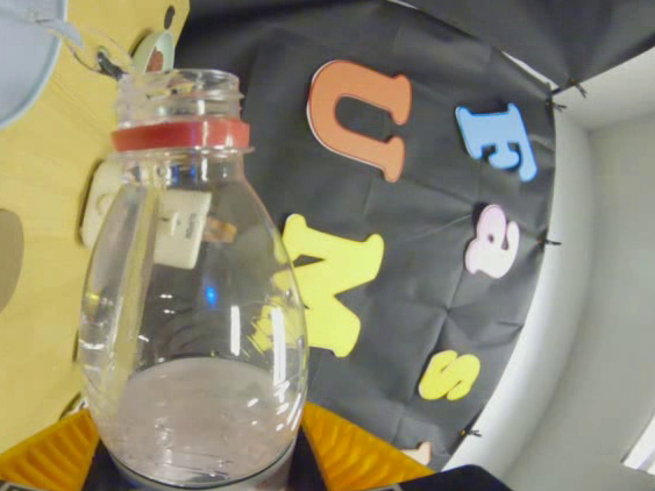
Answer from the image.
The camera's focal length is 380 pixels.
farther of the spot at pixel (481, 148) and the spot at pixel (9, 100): the spot at pixel (481, 148)
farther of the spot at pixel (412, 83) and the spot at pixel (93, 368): the spot at pixel (412, 83)
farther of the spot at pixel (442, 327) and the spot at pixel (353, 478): the spot at pixel (442, 327)
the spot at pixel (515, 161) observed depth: 123 centimeters
